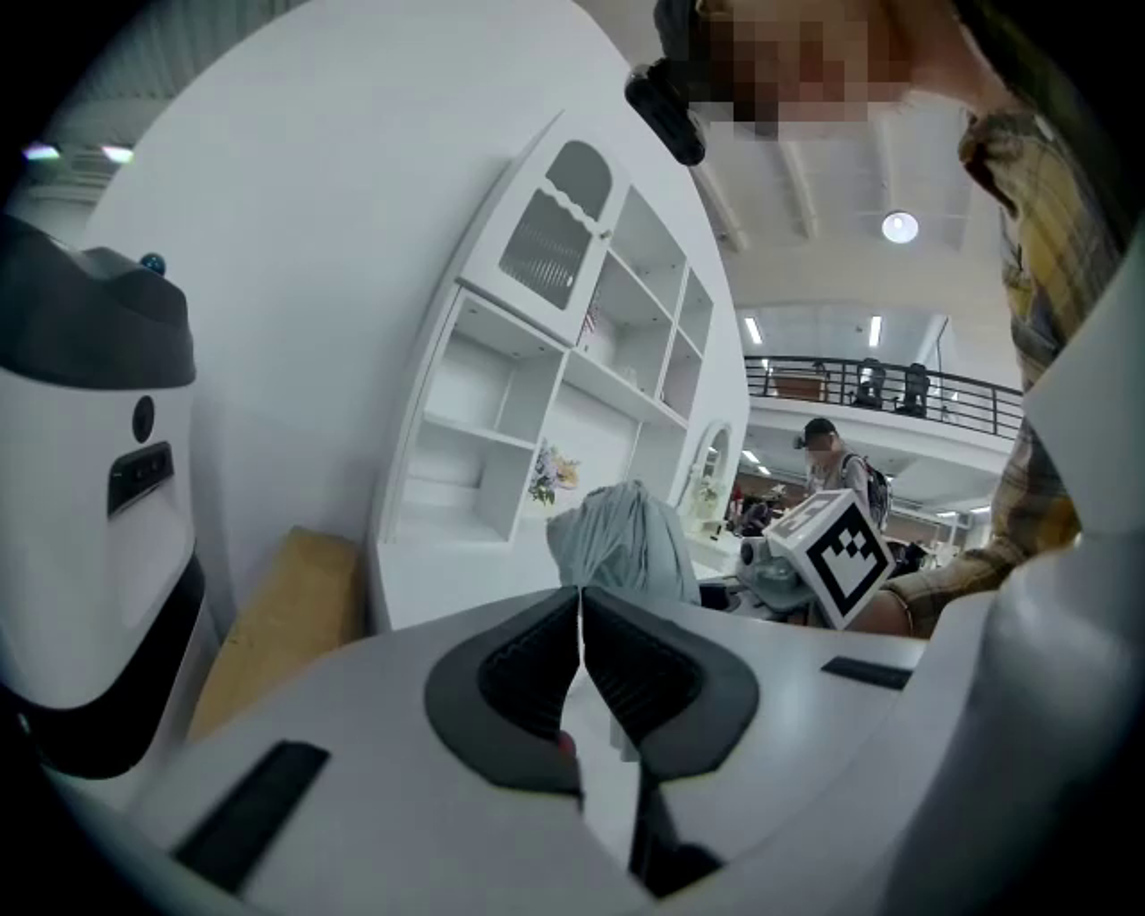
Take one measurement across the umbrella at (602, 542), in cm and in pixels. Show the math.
True size ~ 9.7 cm
Edges: (548, 542), (687, 542)
Size in pixels = 687 - 548 = 139 px
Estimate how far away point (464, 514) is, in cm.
69.1
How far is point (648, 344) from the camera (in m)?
0.925
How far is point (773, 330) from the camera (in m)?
4.501
